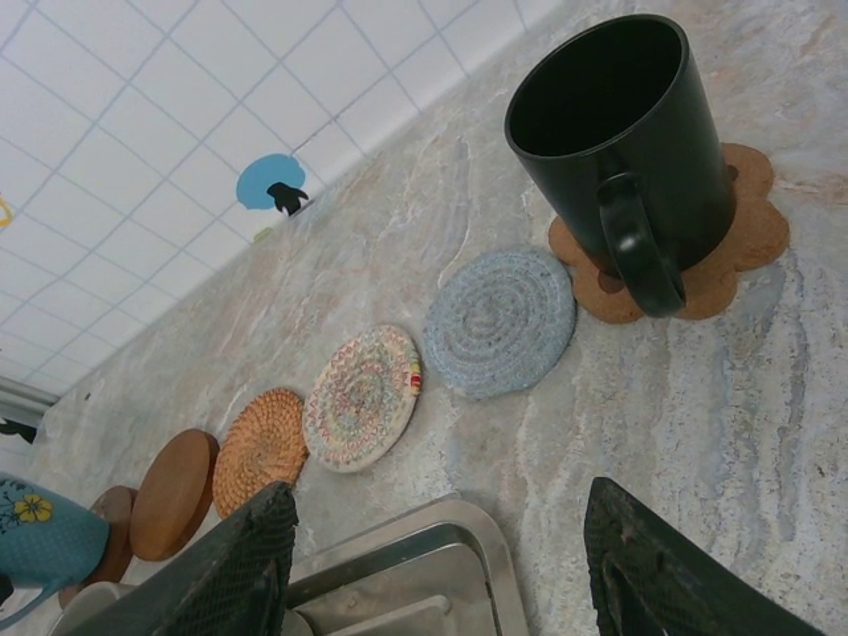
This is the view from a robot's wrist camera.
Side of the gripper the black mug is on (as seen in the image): right
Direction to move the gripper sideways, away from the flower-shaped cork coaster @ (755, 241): left.
